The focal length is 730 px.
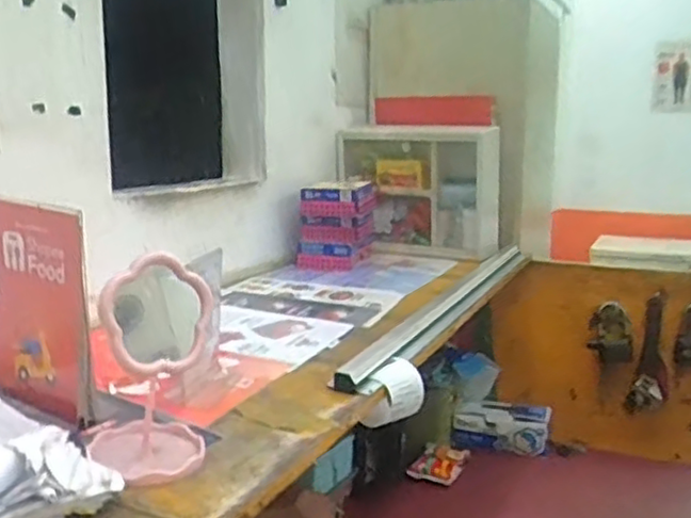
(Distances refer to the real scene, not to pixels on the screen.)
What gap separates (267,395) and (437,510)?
0.749 m

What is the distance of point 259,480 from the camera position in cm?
63.1

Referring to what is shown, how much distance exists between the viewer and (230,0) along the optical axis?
1.368 meters

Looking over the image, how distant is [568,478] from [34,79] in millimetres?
1237

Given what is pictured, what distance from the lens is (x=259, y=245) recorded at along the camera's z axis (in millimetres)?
1399

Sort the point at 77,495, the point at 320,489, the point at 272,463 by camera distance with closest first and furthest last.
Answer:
the point at 77,495 < the point at 272,463 < the point at 320,489

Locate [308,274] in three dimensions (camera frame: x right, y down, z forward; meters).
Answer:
(-0.072, 0.030, 1.431)

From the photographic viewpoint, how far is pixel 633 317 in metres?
1.469

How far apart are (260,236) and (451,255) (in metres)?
0.427

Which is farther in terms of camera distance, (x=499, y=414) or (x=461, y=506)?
(x=499, y=414)

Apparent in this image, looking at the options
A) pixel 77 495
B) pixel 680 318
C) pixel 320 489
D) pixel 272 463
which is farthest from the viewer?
pixel 680 318

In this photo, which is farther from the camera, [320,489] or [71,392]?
[320,489]

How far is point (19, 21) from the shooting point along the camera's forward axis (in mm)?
882

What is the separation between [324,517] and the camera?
1.252m

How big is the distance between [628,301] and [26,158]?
3.681 feet

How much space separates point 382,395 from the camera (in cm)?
86.2

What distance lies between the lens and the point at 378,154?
1631 mm

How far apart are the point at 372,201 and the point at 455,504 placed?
62.5 cm

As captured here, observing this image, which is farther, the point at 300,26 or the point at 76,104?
the point at 300,26

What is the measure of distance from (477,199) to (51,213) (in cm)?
101.6

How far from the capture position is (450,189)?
154.2cm

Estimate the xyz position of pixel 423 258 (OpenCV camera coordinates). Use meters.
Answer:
(0.173, -0.001, 1.606)

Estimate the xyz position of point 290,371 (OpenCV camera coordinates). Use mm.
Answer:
(-67, 137, 891)
